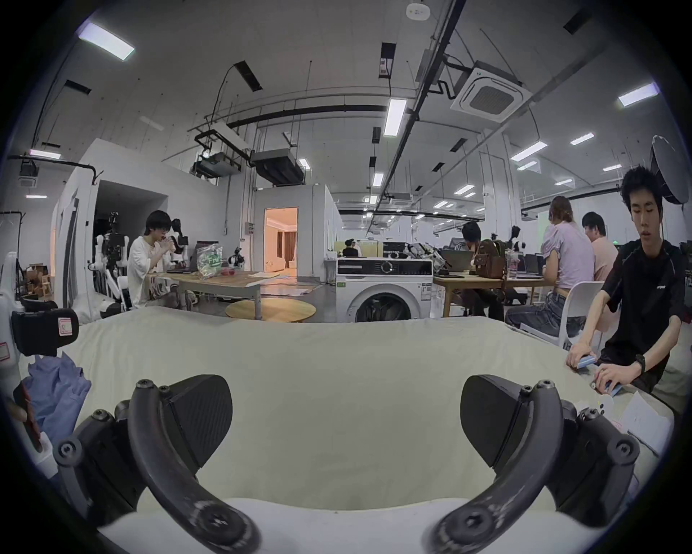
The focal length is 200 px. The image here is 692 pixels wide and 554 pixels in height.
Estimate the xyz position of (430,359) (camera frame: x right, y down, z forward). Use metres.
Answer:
(0.242, 0.236, 0.528)

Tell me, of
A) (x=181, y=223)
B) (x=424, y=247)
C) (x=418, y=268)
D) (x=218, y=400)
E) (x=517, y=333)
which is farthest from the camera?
(x=181, y=223)

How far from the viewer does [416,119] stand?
3058 millimetres

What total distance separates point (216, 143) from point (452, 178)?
829.1 cm

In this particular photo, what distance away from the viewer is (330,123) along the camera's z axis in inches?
207.32

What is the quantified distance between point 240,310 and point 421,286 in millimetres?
1376

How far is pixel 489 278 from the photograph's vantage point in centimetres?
112.8

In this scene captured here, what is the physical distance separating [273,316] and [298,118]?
617.5 centimetres

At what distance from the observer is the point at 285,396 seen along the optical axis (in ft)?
1.207

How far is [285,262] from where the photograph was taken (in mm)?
6625

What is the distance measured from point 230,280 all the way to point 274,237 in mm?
5898

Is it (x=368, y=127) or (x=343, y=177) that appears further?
(x=343, y=177)

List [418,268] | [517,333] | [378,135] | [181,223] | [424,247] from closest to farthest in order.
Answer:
[517,333], [418,268], [424,247], [181,223], [378,135]

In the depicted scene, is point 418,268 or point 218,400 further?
point 418,268

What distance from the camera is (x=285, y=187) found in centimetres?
587.2

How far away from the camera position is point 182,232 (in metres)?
3.856

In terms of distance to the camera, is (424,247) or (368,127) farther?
(368,127)

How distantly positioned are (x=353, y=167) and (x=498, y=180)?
17.675 feet

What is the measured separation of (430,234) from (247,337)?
787.8 centimetres

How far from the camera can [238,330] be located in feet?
2.408

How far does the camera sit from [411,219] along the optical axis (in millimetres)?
7489

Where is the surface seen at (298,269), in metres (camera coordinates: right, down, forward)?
(-1.451, -0.224, 6.168)

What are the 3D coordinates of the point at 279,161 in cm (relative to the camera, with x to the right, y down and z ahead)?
(-168.3, -293.1, 449.4)
